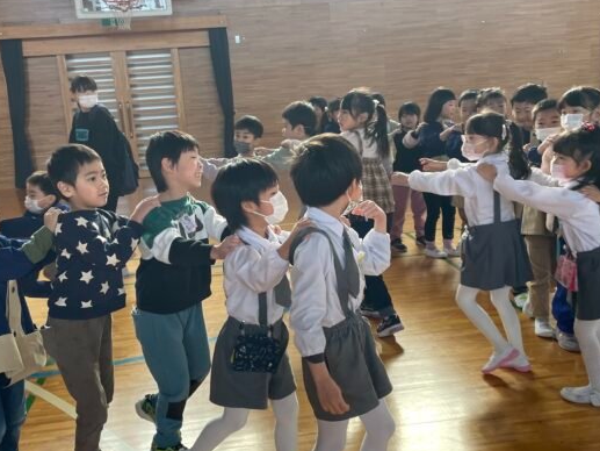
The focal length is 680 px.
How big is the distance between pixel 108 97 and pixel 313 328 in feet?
32.5

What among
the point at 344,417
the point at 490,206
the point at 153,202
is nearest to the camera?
the point at 344,417

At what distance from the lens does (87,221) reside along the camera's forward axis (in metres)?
2.26

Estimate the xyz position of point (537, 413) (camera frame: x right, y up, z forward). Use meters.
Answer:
(1.06, -0.84, 3.05)

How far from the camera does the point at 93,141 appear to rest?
5260mm

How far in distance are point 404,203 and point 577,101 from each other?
222 cm

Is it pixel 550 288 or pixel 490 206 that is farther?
pixel 550 288

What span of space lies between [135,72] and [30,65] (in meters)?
1.65

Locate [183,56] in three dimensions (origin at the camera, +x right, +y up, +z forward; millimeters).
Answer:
(-1905, 2764, 11137)

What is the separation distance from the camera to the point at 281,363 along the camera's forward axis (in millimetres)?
2276

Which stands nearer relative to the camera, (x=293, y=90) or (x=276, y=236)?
(x=276, y=236)

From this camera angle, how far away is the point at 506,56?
1191 centimetres

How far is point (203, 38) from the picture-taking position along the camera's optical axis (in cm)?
1110

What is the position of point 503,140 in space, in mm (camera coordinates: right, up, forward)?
(944, 396, 3217)

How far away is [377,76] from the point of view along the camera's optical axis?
458 inches

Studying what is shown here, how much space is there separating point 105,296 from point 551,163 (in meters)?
1.99

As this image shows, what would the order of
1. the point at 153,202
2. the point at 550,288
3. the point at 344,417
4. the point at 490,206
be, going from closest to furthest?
the point at 344,417
the point at 153,202
the point at 490,206
the point at 550,288

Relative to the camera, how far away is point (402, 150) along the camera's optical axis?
582cm

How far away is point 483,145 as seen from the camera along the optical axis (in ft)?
10.5

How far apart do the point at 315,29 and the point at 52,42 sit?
166 inches

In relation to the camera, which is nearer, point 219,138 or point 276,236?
point 276,236

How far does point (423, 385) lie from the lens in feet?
11.2

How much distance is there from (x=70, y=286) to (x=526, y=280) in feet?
7.19
